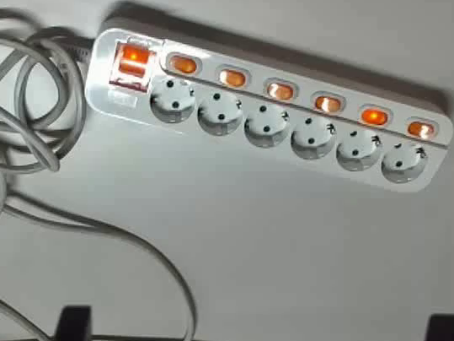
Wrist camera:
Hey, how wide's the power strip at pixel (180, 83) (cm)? About 7.9 centimeters.
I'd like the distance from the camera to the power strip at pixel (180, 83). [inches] About 20.7 inches.
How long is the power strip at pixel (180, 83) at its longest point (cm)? About 31.6 centimeters.
